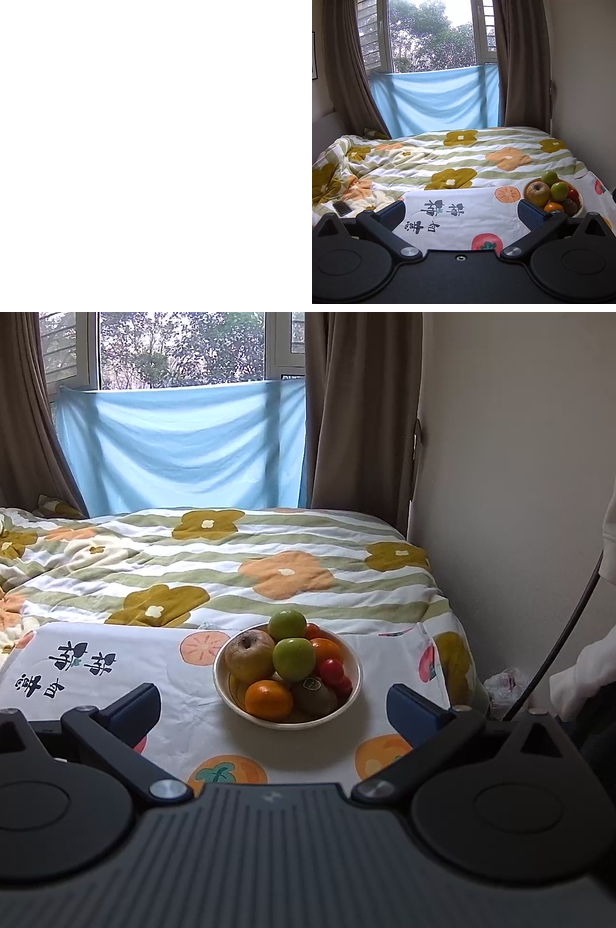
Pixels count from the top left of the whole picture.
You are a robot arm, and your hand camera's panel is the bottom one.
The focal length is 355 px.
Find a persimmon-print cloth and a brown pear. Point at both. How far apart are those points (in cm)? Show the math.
Persimmon-print cloth: pixel (171, 686), depth ≈ 48.7 cm
Brown pear: pixel (250, 655), depth ≈ 45.3 cm
Gap in the image plane ≈ 12.8 cm
Depth gap = 48.7 - 45.3 = 3.4 cm
Total distance = √(gap in the image plane² + depth gap²) = √(12.8² + 3.4²) = 13.2 cm
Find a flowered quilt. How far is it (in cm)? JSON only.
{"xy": [195, 562], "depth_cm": 115.5}
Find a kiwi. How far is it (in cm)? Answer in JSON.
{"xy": [316, 697], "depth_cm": 42.6}
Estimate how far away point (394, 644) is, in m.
0.560
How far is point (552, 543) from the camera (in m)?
0.674
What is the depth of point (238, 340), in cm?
135.9
